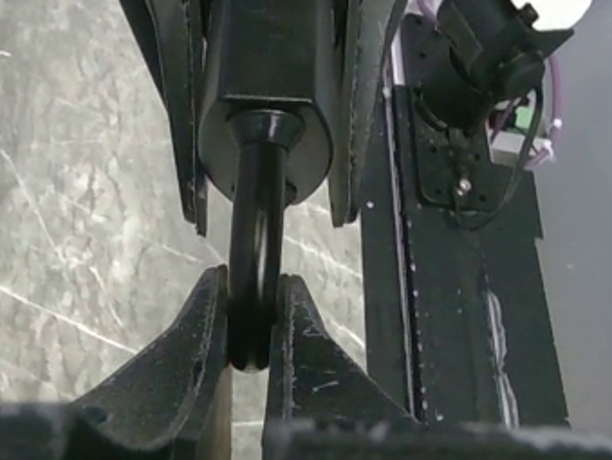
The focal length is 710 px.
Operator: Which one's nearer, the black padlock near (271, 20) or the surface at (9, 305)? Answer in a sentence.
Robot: When the black padlock near (271, 20) and the surface at (9, 305) are compared by distance to the camera, the closer is the black padlock near (271, 20).
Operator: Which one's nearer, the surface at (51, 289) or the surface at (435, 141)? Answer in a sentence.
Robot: When the surface at (51, 289) and the surface at (435, 141) are compared by distance to the camera, the closer is the surface at (51, 289).
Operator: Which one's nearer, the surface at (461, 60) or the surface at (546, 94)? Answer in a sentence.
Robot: When the surface at (461, 60) and the surface at (546, 94) are compared by distance to the camera, the closer is the surface at (461, 60).
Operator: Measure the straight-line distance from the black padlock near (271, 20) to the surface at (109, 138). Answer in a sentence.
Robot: From the black padlock near (271, 20) to the surface at (109, 138) it is 41 centimetres.
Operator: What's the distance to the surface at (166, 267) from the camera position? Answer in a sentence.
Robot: The distance between the lens and the surface at (166, 267) is 48 centimetres.
